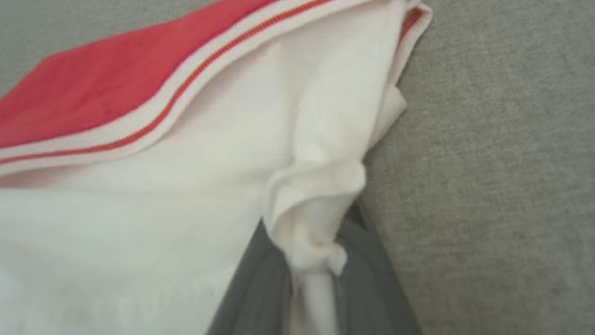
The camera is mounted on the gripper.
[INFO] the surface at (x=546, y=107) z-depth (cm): 9.2
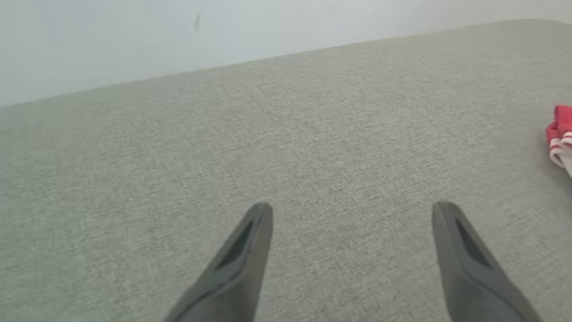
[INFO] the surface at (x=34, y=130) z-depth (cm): 26.2
